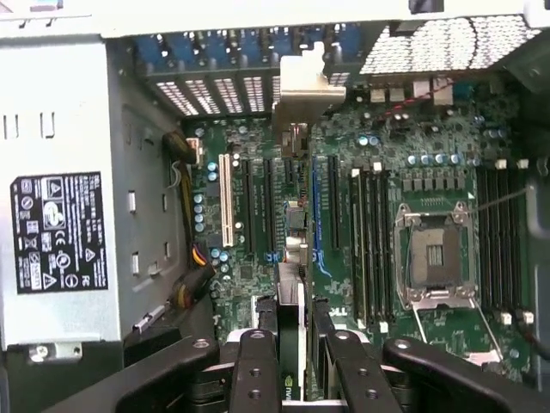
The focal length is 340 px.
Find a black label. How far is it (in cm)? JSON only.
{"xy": [58, 231], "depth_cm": 18.1}
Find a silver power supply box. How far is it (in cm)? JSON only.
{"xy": [51, 112], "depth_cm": 18.1}
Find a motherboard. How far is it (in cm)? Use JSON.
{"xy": [430, 154], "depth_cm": 32.2}
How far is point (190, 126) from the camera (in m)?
0.323
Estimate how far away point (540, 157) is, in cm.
30.3
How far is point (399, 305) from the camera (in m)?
0.322
